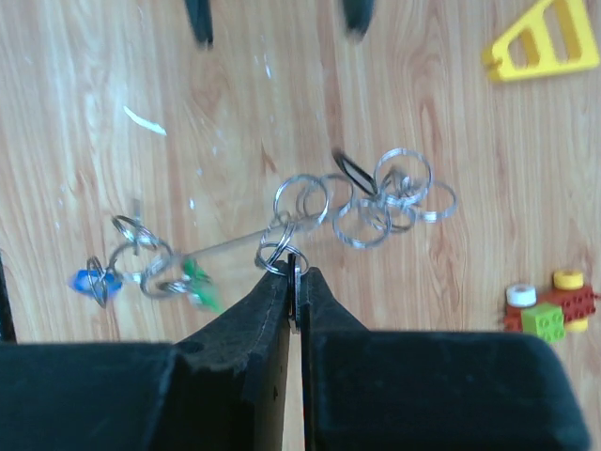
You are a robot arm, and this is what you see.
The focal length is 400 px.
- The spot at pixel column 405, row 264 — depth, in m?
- 0.383 m.
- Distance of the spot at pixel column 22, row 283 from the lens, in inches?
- 11.8 in.
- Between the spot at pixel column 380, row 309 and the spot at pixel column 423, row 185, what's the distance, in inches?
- 4.9 in.
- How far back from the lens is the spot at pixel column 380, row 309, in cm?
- 38.0 cm.
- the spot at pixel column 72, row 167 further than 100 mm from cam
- Yes.
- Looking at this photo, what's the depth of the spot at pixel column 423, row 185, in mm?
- 381 mm.
